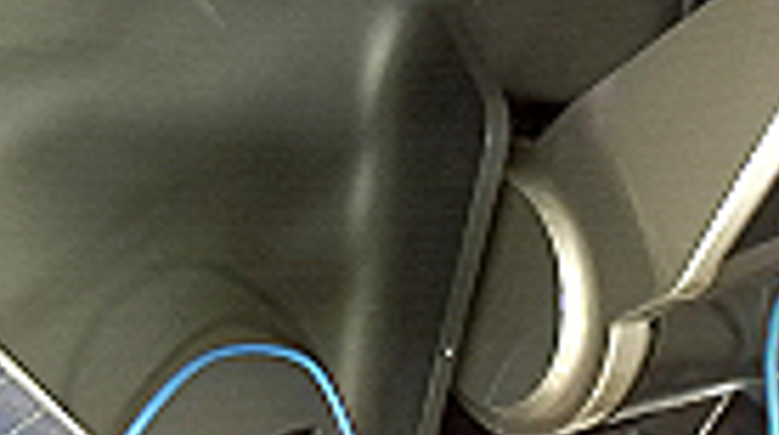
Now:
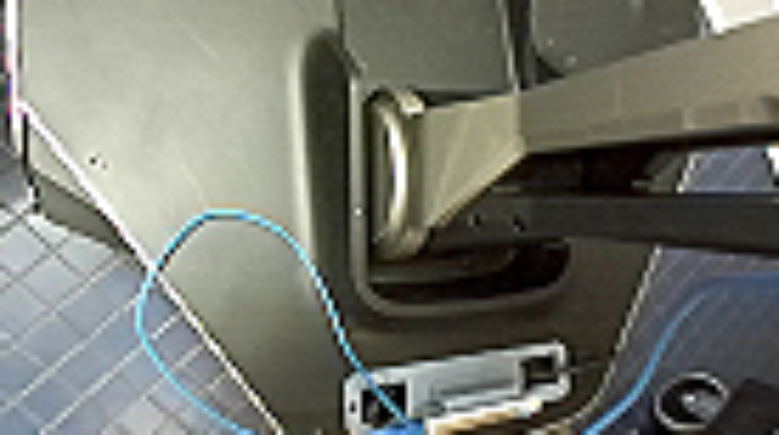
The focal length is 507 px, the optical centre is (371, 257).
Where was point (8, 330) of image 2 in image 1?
out of view
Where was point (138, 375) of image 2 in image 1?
hidden
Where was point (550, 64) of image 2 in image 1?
hidden
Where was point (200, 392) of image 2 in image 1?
hidden
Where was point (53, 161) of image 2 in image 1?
out of view
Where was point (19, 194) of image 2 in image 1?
out of view
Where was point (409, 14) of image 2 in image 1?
out of view
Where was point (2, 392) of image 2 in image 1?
out of view
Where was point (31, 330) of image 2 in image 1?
out of view
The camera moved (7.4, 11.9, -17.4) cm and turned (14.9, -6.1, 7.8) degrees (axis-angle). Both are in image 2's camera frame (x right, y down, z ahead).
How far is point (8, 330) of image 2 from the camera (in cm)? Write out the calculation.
Same point in image 1: out of view, so can't triangulate
Estimated depth ≈ 59.6 cm
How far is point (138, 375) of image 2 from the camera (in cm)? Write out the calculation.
Same point in image 1: hidden, so can't triangulate
Estimated depth ≈ 65.4 cm
